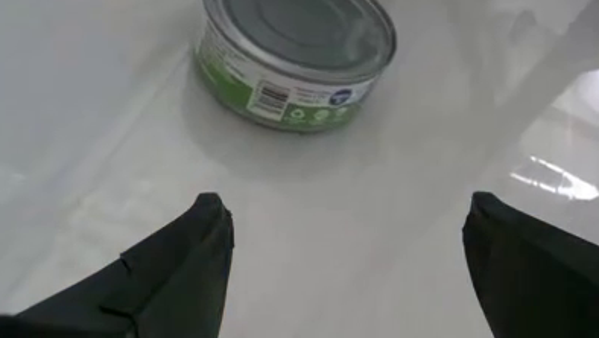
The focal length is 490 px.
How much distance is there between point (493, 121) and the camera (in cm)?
26.0

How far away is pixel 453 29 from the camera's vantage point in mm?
305

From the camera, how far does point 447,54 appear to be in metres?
0.286

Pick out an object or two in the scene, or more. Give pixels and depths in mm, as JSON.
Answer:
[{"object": "can", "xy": [297, 38], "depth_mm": 193}]

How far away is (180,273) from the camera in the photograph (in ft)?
0.241

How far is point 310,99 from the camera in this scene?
0.191 m

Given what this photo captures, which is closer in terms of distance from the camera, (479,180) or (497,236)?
(497,236)

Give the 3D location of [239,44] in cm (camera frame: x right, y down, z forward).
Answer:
(-2.2, -4.6, 18.2)

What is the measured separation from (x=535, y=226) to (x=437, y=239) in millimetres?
116

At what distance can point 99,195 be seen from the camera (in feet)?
0.545

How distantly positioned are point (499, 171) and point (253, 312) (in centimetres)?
14.3

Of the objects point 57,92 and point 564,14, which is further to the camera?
point 564,14

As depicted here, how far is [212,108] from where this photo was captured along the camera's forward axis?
0.670ft

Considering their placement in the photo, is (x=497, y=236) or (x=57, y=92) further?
(x=57, y=92)

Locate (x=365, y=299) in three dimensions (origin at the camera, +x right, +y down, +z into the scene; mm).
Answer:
(23, 45, 174)

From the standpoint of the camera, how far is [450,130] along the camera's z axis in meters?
0.245

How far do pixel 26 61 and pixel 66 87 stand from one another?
0.065 ft

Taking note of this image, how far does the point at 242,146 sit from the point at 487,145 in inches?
4.99
